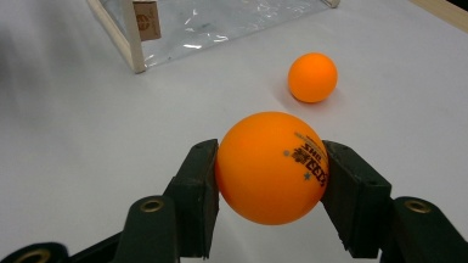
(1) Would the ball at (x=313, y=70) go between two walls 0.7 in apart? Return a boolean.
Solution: false
